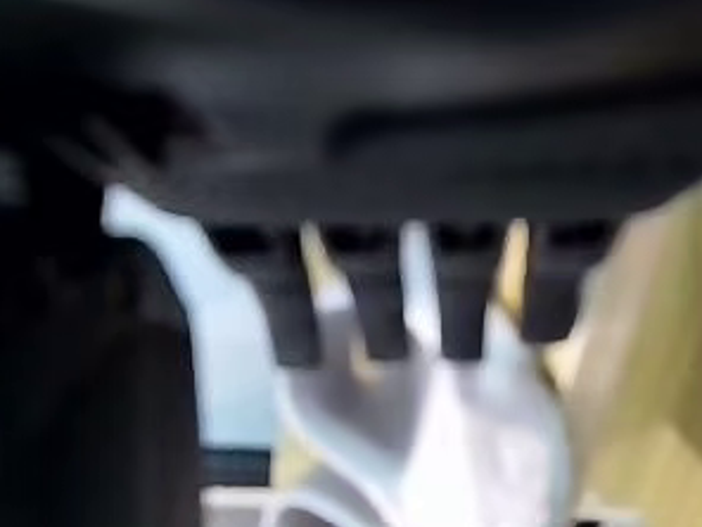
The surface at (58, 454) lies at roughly 69 millimeters from the camera.
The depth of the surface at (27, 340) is 66 millimeters.
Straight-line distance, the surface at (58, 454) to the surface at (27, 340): 11 millimeters.
